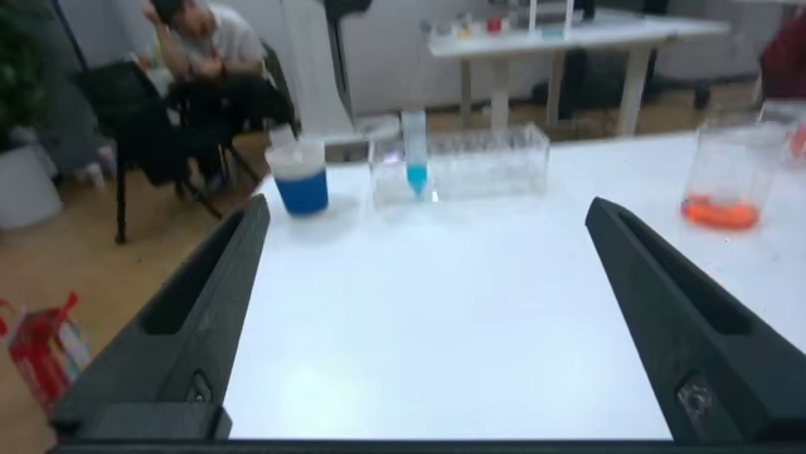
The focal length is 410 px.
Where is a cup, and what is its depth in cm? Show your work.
Pixel: (295, 159)
Edge pixels: (294, 141), (300, 214)
Size in pixels = √((300 − 294)² + (214 − 141)²) = 73 px
Physical size ≈ 9.7 cm
Distance = focal length × physical size ÷ size in pixels = 410 × 9.7 ÷ 73 = 54.5 cm
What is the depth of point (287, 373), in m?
0.332
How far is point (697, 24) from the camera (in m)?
1.779
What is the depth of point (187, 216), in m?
2.219
